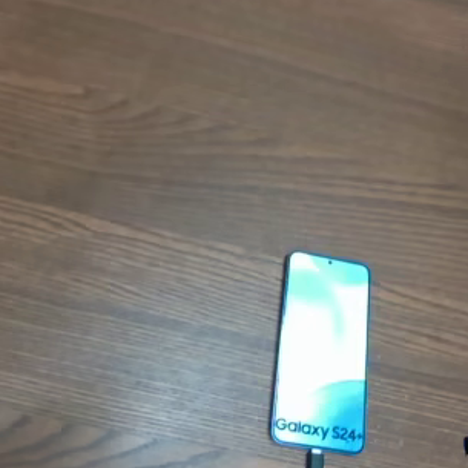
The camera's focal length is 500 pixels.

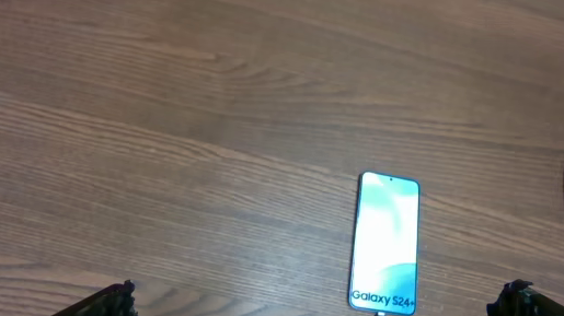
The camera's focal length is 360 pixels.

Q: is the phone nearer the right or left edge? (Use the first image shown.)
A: Right
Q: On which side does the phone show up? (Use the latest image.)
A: Right
